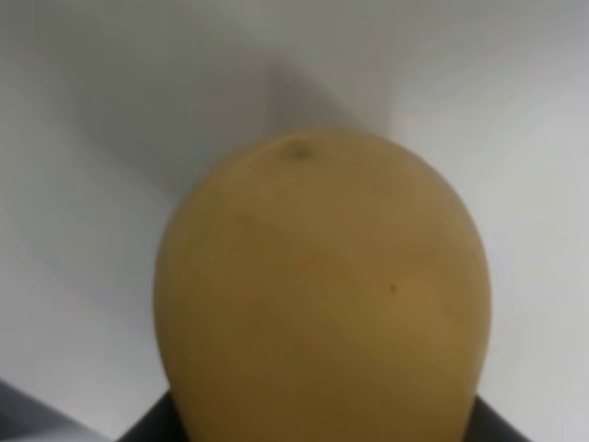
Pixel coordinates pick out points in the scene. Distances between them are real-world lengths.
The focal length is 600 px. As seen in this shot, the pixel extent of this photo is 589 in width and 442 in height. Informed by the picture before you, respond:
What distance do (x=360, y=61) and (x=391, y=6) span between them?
1.2 centimetres

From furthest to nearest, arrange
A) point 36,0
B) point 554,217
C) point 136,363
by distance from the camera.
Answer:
point 136,363 → point 554,217 → point 36,0

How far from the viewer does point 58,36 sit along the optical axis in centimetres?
12.1

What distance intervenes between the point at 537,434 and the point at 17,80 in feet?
0.41

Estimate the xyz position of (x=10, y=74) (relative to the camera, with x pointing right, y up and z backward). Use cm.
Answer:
(-5.9, 3.0, -12.5)

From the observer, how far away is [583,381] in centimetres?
9.7

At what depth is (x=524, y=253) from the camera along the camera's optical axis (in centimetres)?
14.5

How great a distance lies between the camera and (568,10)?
11.8 centimetres

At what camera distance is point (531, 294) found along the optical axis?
0.15 meters

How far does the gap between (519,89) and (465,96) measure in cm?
1.1

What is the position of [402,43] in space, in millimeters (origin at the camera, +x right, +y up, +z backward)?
(22, 36, -121)

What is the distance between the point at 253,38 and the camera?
12.1 centimetres

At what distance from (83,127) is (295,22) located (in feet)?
0.17

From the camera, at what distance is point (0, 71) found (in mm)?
124

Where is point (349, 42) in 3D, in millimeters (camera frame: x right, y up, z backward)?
(11, 36, -121)

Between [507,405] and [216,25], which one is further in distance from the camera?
[507,405]

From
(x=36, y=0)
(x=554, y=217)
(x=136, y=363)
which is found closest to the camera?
(x=36, y=0)

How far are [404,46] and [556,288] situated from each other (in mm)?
73

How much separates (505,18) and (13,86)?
3.97 inches

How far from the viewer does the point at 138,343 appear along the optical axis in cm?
15.8

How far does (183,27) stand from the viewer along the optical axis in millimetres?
120

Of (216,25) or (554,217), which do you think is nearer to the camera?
(216,25)

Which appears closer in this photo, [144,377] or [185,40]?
[185,40]
